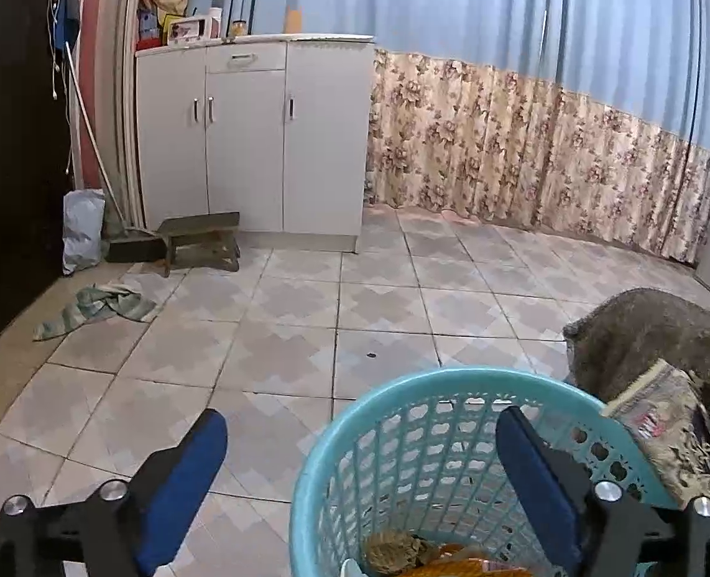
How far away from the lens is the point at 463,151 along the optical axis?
2.067 m

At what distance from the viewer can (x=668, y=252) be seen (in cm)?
224.4

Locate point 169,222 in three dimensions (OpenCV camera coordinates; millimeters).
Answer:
(-788, -288, 1491)

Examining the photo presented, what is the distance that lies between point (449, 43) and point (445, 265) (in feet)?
4.085

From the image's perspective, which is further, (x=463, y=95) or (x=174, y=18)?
(x=463, y=95)

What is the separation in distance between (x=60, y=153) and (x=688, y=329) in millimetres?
1995

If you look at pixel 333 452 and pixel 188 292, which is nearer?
pixel 333 452

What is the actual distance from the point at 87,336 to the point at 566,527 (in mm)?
1339

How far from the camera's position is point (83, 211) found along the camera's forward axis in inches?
51.59

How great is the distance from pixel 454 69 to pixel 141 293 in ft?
6.204

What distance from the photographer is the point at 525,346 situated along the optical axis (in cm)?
118.8

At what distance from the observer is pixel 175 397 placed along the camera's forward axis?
34.26 inches

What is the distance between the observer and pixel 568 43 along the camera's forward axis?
65.86 inches

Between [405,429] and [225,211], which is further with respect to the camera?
[225,211]

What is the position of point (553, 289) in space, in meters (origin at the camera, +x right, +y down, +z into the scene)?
(0.904, -0.006, 1.598)

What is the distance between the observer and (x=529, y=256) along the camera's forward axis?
6.297ft

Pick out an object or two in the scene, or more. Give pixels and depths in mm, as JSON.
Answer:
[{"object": "rag", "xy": [99, 308], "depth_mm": 1137}, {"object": "white cabinet", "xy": [247, 133], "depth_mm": 1421}, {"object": "small wooden stool", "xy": [200, 235], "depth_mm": 1464}, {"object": "light blue plastic basket", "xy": [421, 407], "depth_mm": 274}]

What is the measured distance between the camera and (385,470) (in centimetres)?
27.8
